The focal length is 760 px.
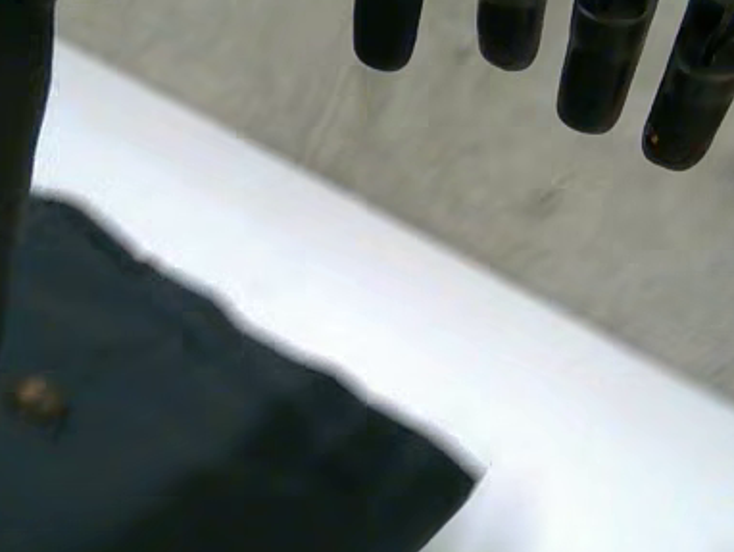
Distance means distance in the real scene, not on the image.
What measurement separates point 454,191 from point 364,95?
4.57 inches

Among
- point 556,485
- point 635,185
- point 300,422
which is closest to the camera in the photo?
point 300,422

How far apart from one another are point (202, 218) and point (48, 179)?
0.097 m

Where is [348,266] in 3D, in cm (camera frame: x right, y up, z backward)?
(-1.3, 0.6, -53.5)

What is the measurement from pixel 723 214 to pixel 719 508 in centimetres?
24.6

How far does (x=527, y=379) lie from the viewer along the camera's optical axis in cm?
48.2

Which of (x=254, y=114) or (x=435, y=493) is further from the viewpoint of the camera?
(x=254, y=114)

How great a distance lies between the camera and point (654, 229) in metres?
0.603

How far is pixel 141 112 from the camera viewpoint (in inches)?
26.49

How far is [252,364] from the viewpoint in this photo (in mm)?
250

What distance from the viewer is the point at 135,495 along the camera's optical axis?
0.181 metres

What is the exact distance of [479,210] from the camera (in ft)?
2.152

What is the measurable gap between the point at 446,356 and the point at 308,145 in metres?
0.315

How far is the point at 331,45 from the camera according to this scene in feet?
2.225

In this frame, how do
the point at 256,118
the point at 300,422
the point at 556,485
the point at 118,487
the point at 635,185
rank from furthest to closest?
1. the point at 256,118
2. the point at 635,185
3. the point at 556,485
4. the point at 300,422
5. the point at 118,487

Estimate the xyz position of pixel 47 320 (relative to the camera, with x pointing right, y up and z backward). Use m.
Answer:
(-0.105, -0.015, -0.247)

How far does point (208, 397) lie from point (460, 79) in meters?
0.476

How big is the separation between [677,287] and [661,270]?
0.018 m

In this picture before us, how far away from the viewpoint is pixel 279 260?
49.3cm

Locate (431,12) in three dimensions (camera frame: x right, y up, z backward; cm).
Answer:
(5.3, 21.5, -63.8)

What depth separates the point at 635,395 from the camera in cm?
53.5

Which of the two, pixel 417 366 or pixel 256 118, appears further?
pixel 256 118

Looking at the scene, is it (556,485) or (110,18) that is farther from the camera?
(110,18)
